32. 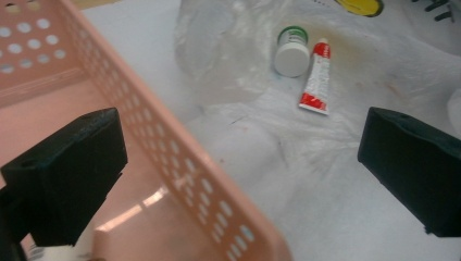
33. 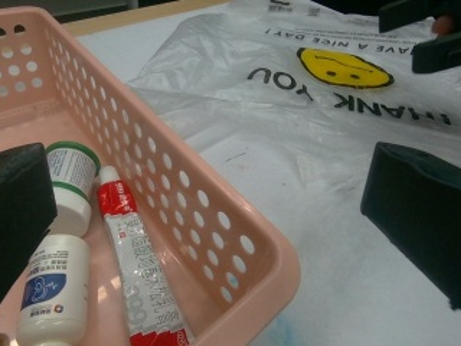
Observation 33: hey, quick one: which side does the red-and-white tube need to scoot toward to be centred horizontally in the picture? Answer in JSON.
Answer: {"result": "right"}
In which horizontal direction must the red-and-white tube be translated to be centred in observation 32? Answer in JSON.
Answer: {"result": "left"}
